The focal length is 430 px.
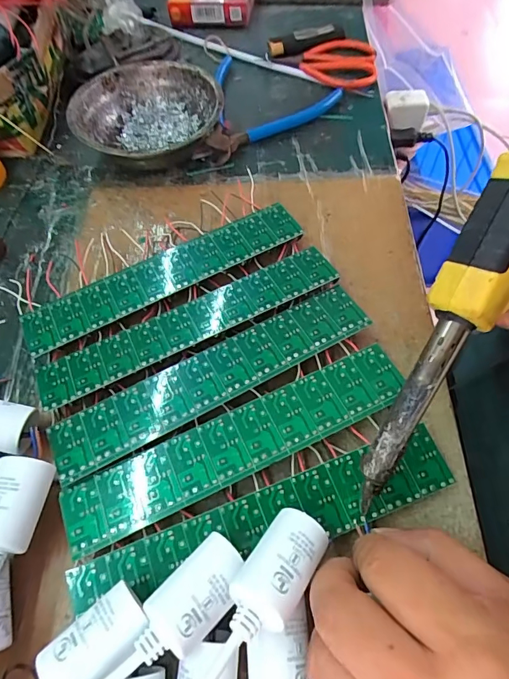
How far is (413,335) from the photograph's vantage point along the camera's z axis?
28.6 centimetres

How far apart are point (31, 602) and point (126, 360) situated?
0.137 m

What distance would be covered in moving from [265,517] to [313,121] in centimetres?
34.5

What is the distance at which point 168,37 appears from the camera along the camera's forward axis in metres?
0.456

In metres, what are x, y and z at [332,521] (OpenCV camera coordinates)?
(0.041, 0.095, 0.223)

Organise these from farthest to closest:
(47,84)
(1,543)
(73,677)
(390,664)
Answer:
1. (47,84)
2. (1,543)
3. (73,677)
4. (390,664)

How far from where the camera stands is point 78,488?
0.767 ft

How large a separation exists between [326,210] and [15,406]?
260 millimetres

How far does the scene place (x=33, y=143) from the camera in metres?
0.380

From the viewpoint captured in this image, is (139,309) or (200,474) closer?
(200,474)

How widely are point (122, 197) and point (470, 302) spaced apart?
287 millimetres

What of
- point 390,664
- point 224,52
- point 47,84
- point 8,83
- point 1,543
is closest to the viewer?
point 390,664

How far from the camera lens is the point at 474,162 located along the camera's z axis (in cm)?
55.2

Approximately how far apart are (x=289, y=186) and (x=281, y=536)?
0.274 m

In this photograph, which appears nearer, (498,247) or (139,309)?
(498,247)

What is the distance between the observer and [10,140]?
379 millimetres

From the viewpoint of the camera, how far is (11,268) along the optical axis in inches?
13.18

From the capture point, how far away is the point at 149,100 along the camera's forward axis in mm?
402

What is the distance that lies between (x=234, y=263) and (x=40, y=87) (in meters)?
0.256

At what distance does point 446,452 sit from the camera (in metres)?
0.248

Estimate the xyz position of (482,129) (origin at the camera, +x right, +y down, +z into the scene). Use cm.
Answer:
(28.1, -25.9, 52.9)

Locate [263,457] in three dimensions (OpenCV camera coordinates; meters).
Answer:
(0.005, 0.065, 0.236)

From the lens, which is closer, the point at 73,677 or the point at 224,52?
the point at 73,677
